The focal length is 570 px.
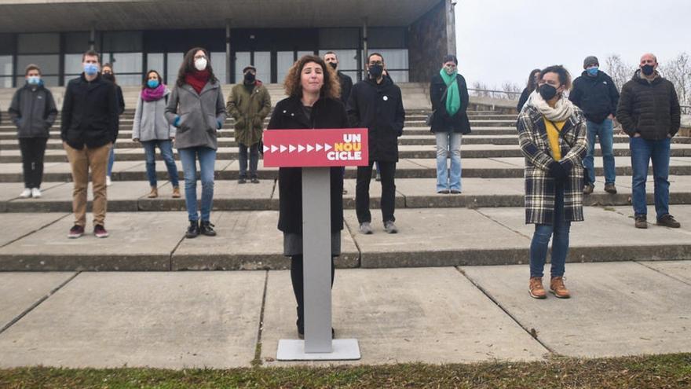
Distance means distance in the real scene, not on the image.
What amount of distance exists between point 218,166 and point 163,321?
6.56 metres

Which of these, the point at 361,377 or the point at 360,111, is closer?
the point at 361,377

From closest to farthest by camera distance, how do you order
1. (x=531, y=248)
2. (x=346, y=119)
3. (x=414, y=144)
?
(x=346, y=119) < (x=531, y=248) < (x=414, y=144)

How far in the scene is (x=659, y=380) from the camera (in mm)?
3014

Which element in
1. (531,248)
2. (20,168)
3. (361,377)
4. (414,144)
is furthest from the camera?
(414,144)

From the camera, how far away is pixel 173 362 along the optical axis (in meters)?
3.31

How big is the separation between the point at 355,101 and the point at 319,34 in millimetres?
22995

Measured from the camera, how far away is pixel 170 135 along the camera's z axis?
26.2ft

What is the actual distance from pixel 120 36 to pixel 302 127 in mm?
28054

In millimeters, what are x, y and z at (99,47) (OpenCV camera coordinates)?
(-12204, -7279, 28172)

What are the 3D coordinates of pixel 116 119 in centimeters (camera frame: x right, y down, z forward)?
(-250, -82, 621)

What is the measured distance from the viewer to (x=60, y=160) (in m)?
11.4

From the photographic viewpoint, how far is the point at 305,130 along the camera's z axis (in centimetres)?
327

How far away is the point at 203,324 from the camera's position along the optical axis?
155 inches

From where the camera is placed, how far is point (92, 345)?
140 inches

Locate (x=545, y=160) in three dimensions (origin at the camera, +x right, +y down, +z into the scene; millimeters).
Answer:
(1541, -260, 4383)

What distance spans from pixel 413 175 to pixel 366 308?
5.69 metres

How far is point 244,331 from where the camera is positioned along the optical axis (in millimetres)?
3818

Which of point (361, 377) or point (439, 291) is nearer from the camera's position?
point (361, 377)

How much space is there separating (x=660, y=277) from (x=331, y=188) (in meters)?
3.26

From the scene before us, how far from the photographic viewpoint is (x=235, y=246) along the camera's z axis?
564 cm

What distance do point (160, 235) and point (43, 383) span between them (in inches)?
125
